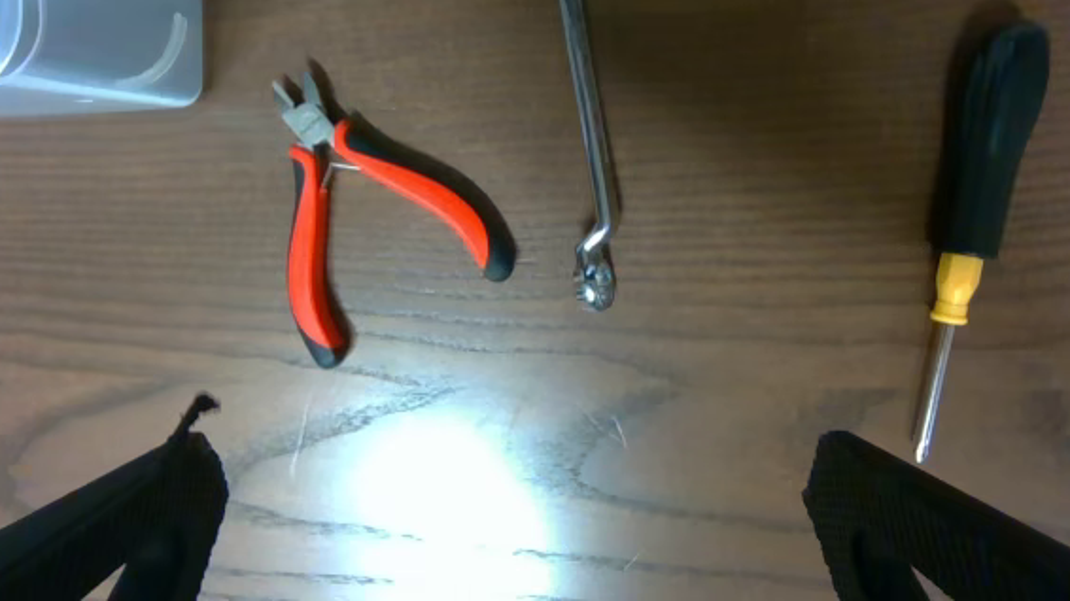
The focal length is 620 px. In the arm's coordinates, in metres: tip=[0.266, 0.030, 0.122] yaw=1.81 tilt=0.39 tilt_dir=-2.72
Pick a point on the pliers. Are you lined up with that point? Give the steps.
Pliers: pixel (422, 178)
Spot straight below the gripper: (538, 335)
Gap right in the picture ≈ -0.041 m
Gap up in the picture ≈ 0.056 m
Picture right, in the arm's axes = (cos(yaw), sin(yaw)) = (cos(1.81), sin(1.81)) = (-0.237, 0.972)
Picture up, in the arm's axes = (-sin(yaw), cos(yaw)) = (-0.972, -0.237)
Move = gap right × picture right + gap up × picture up = -0.041 × (-0.237, 0.972) + 0.056 × (-0.972, -0.237) = (-0.045, -0.053) m
Target = tip + move = (0.266, 0.030) + (-0.045, -0.053) = (0.221, -0.023) m
Distance to move = √((-0.045)² + (-0.053)²) = 0.070 m
Lined up (within 0.02 m)? 0.070 ≥ 0.02, so no
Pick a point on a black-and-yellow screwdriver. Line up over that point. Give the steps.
Black-and-yellow screwdriver: pixel (1000, 97)
Spot straight below the gripper: (538, 335)
Gap right in the picture ≈ 0.147 m
Gap up in the picture ≈ 0.083 m
Picture right, in the arm's axes = (cos(yaw), sin(yaw)) = (cos(1.81), sin(1.81)) = (-0.237, 0.972)
Picture up, in the arm's axes = (-sin(yaw), cos(yaw)) = (-0.972, -0.237)
Move = gap right × picture right + gap up × picture up = 0.147 × (-0.237, 0.972) + 0.083 × (-0.972, -0.237) = (-0.116, 0.123) m
Target = tip + move = (0.266, 0.030) + (-0.116, 0.123) = (0.150, 0.153) m
Distance to move = √((-0.116)² + 0.123²) = 0.169 m
Lined up already (within 0.02 m)? 0.169 ≥ 0.02, so no
